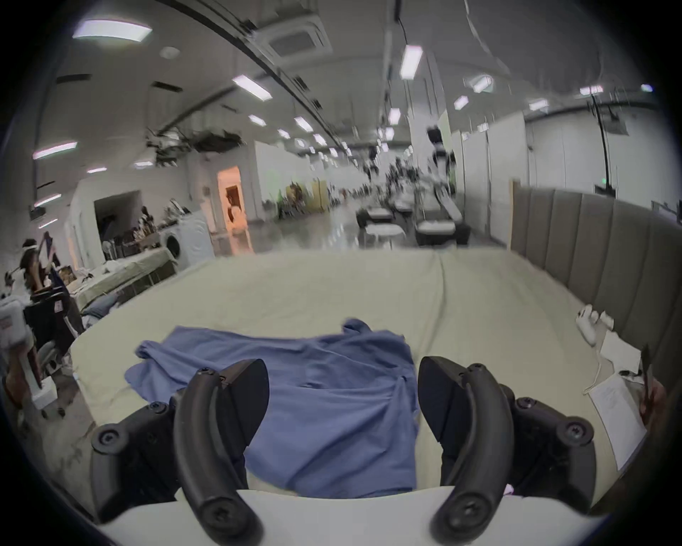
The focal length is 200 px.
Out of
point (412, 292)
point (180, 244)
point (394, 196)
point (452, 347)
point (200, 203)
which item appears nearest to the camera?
point (452, 347)

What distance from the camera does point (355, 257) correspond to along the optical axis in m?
0.94

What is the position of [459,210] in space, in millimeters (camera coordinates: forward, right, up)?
(2183, 1481, 780)

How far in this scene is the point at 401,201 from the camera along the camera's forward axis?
16.092 feet

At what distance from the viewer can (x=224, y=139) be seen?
5110mm

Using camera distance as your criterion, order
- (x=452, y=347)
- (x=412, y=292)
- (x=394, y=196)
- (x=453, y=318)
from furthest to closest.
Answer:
(x=394, y=196), (x=412, y=292), (x=453, y=318), (x=452, y=347)

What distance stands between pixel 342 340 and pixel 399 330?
14.0 centimetres

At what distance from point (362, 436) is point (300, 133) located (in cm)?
894.8

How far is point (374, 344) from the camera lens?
1.144ft

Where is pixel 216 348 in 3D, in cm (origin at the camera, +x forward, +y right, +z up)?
(38.2, -28.1, -17.0)

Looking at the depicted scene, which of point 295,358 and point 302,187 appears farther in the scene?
point 302,187

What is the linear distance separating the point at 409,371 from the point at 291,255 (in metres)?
0.88

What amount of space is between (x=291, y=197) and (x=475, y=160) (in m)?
6.31

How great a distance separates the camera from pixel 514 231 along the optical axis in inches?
31.17

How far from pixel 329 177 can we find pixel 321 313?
26.214 feet

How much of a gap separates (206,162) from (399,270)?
8738mm

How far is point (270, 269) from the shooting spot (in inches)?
34.66

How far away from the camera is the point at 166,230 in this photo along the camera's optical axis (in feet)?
7.07

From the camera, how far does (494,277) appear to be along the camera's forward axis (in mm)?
600

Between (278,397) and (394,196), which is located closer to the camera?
(278,397)

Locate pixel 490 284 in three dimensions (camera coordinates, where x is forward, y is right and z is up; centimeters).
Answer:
(55.4, 49.5, -3.9)

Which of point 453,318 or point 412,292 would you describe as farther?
point 412,292

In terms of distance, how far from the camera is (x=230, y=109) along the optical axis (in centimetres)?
589.9
